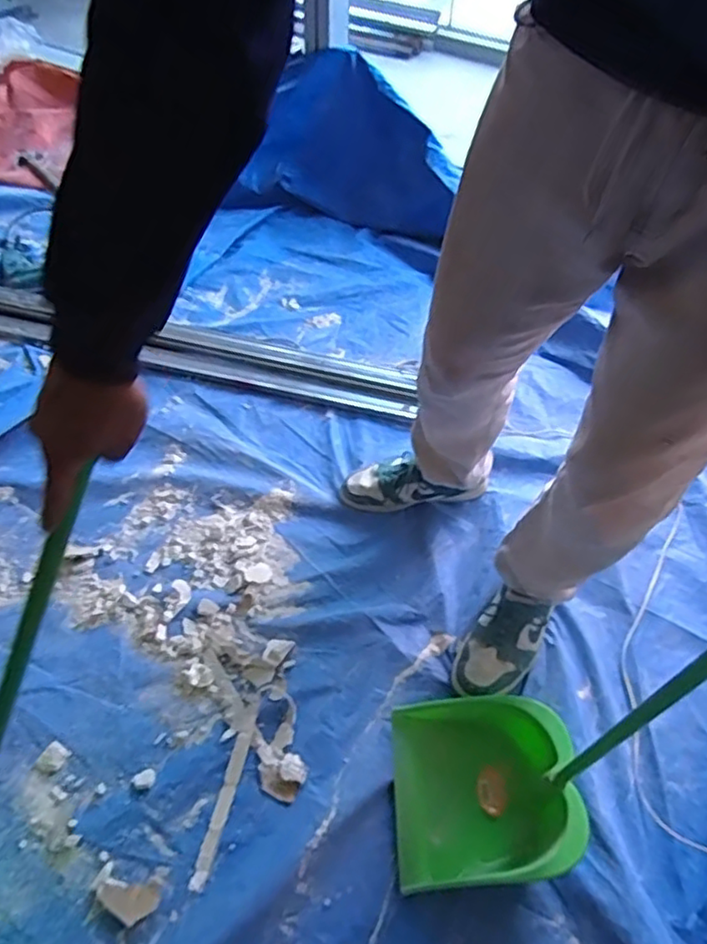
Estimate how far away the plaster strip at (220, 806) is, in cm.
95.4
